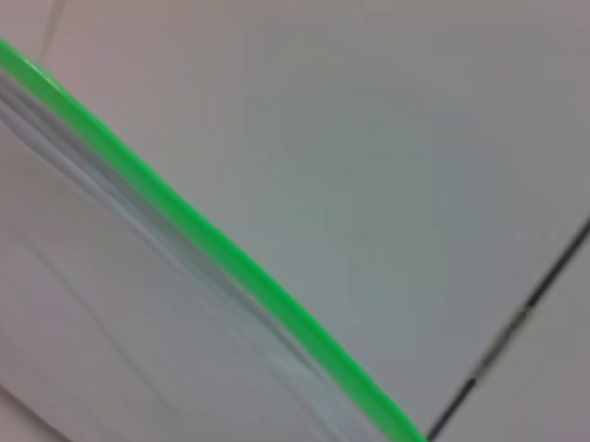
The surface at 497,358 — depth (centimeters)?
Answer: Maybe 33 cm.
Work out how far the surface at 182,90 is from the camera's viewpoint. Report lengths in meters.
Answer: The surface at 182,90 sits about 0.43 m away.
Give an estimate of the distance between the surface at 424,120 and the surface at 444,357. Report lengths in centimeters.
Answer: Around 13 cm.
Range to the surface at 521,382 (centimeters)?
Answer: That's 32 cm.
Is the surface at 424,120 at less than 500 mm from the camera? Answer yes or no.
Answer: yes
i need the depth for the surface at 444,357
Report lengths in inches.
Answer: Approximately 13 in.
